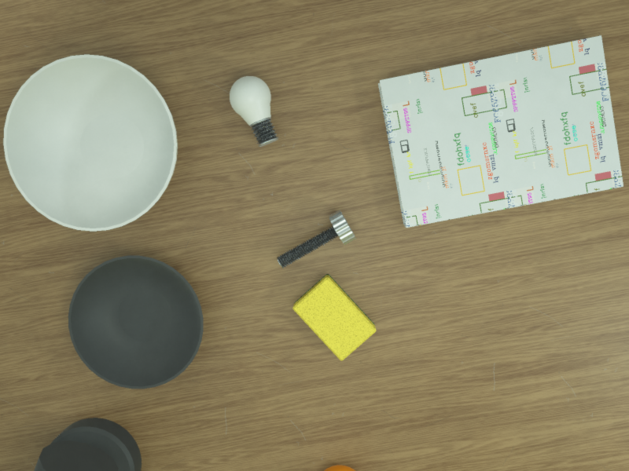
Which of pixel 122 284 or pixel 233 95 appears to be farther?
pixel 122 284

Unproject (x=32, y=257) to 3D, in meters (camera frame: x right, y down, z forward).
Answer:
(-0.339, 0.026, 0.774)

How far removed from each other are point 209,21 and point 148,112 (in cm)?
12.6

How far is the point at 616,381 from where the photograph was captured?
76.8 centimetres

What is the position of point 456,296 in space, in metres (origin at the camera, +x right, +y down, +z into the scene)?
(0.168, 0.072, 0.763)

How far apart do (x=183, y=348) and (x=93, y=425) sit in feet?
0.468

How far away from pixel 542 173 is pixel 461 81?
13.6cm

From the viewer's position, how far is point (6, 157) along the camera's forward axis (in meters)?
0.689

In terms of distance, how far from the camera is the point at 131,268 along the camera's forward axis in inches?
29.66

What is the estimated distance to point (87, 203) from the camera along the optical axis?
740 millimetres

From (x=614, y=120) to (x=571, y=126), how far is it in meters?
0.064

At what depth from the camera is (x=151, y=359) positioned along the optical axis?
771mm

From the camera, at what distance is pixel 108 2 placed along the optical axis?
29.12 inches

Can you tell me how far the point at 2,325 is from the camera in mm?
785

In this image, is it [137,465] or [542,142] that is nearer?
[542,142]

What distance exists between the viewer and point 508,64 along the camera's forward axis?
706mm
